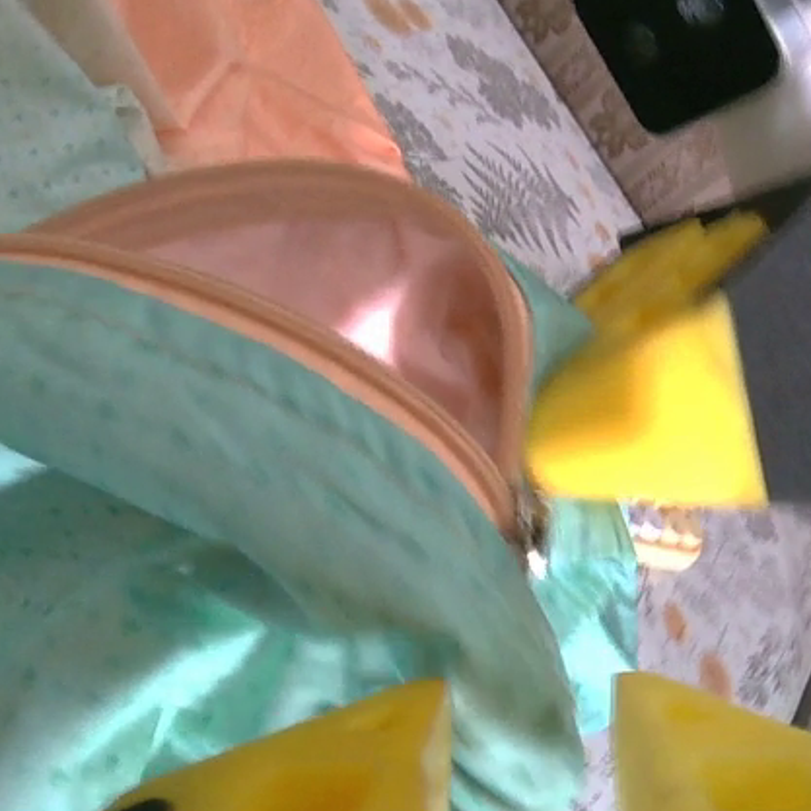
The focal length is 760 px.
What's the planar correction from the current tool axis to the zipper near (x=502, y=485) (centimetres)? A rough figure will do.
0 cm to the left, then 2 cm up.
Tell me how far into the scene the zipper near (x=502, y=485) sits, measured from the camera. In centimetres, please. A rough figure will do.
11 cm.
